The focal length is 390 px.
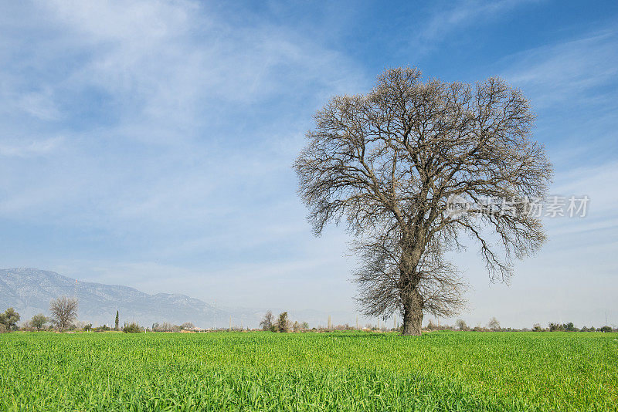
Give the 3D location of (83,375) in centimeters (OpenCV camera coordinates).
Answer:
(-416, 313, 716)

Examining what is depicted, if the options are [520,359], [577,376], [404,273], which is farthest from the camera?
[404,273]

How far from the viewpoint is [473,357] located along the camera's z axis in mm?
11617

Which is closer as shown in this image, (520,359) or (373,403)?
(373,403)

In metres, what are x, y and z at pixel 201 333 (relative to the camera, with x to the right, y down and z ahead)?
(-10.37, 12.30, 37.34)

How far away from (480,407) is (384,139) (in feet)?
63.0

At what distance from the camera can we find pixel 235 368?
8.05m

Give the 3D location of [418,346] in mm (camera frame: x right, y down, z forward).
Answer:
(4056, 5231, 14398)

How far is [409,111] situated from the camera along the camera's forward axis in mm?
22312

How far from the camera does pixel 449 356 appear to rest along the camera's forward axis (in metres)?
11.5

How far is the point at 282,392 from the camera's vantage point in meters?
5.23

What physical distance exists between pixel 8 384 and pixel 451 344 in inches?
583

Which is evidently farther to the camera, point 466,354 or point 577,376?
point 466,354

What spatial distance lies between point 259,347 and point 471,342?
9.64 metres

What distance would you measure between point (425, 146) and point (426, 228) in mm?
4618

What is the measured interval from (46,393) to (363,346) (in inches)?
414

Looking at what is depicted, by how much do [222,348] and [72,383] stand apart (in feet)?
23.0

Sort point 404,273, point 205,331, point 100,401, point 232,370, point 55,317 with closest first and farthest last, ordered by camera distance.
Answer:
point 100,401 < point 232,370 < point 404,273 < point 205,331 < point 55,317

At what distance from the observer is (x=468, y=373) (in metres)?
8.67

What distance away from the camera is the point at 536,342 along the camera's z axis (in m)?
18.8

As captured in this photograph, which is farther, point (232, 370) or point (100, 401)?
point (232, 370)

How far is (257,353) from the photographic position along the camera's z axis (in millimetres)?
11484

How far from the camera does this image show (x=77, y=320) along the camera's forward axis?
68625 mm
